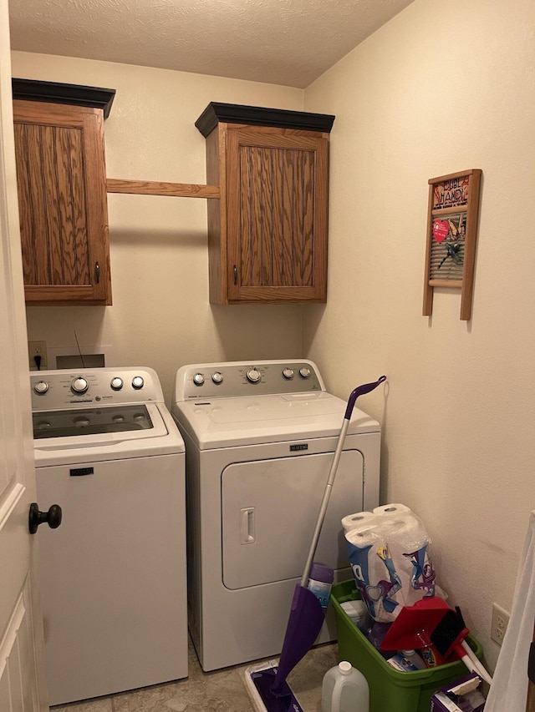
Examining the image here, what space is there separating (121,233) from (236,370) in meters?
0.85

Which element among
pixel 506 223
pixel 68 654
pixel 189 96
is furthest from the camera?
pixel 189 96

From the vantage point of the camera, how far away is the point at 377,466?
7.03 feet

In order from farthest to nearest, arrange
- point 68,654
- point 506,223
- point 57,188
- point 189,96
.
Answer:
point 189,96
point 57,188
point 68,654
point 506,223

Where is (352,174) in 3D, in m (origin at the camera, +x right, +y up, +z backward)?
(0.37, 0.79, -2.36)

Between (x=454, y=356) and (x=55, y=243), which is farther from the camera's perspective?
(x=55, y=243)

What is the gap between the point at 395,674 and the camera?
1575mm

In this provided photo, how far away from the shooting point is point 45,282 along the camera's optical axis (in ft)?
7.27

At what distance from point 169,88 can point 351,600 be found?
92.4 inches

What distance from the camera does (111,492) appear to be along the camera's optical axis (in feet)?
5.88

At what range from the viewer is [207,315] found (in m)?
2.79

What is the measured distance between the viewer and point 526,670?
1048 millimetres

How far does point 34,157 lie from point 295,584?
1.94 meters

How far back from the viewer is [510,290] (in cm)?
155

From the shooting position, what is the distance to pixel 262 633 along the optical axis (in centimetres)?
205

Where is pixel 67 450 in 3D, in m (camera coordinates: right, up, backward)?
(-0.65, -0.31, -1.77)

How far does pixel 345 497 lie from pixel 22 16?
2174 millimetres

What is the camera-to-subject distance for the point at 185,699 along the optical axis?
1896 mm

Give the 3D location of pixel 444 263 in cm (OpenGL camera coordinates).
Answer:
(59, 31, -181)

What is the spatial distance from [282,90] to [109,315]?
1429mm

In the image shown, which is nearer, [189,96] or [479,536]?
[479,536]

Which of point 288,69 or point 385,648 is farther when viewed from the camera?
point 288,69

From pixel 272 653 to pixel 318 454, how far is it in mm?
789
